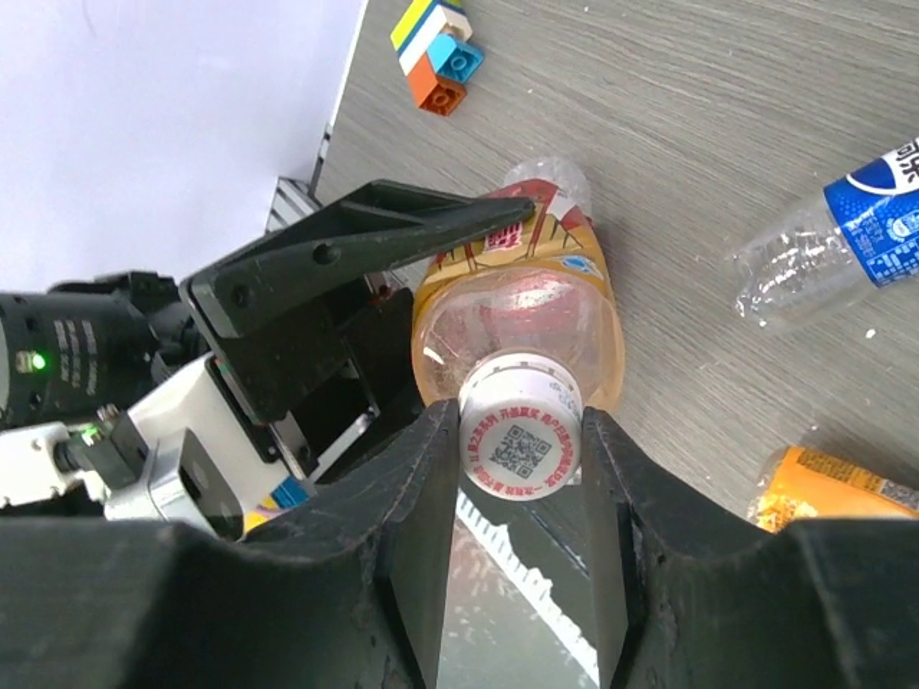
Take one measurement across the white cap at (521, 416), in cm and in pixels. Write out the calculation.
Real span ≈ 3.4 cm
Edges: (521, 353), (521, 500)
Span in the image = 500 - 353 = 147 px
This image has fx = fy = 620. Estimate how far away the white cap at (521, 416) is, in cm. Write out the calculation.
Depth = focal length * real span / span in the image = 620 * 3.4 / 147 = 14.3 cm
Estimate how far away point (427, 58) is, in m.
0.529
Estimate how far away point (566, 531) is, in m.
0.488
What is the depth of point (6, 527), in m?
0.034
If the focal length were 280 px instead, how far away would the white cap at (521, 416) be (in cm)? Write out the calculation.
Depth = focal length * real span / span in the image = 280 * 3.4 / 147 = 6.5 cm
